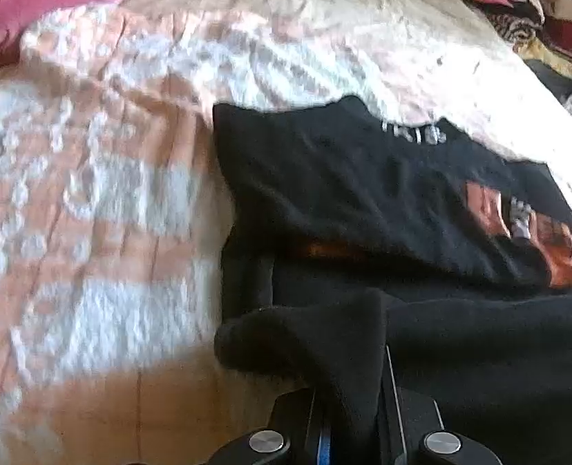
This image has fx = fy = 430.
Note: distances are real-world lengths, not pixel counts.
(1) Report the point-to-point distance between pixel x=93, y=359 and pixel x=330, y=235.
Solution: 16.1 cm.
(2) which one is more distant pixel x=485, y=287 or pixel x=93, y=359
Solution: Pixel x=485, y=287.
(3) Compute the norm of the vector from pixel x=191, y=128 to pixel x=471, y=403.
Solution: 30.2 cm.
